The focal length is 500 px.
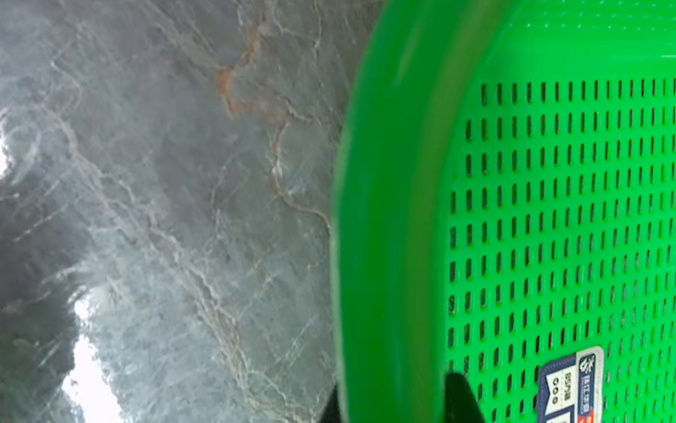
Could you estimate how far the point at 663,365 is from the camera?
22.7cm

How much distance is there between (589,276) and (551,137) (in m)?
0.061

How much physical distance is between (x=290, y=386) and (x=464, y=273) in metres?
0.070

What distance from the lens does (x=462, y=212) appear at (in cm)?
17.3

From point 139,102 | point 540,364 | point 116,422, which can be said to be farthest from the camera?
point 540,364

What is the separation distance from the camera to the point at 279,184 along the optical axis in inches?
6.59

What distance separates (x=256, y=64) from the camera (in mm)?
155

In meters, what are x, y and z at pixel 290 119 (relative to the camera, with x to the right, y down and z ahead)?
(-0.015, -0.029, 0.162)

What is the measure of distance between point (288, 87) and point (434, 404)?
0.112 m

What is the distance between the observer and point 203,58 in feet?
0.494

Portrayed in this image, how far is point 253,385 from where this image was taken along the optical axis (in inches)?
7.25

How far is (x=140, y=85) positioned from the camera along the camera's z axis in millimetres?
149

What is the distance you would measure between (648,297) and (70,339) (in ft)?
0.715

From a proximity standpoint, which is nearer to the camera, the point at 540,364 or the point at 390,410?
the point at 390,410

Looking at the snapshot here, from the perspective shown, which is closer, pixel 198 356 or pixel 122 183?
pixel 122 183

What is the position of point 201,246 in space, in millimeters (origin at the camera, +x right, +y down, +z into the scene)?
(-41, 9, 166)

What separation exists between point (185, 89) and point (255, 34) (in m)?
0.026

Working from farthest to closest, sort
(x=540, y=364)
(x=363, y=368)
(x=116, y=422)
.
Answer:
(x=540, y=364) > (x=116, y=422) > (x=363, y=368)

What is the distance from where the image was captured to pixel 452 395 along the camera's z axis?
0.085 m

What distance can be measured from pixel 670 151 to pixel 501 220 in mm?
90

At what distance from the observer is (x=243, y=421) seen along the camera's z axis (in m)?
0.187

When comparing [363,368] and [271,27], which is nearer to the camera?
[363,368]

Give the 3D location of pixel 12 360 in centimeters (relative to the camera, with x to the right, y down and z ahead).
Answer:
(-8.9, 3.6, 16.1)
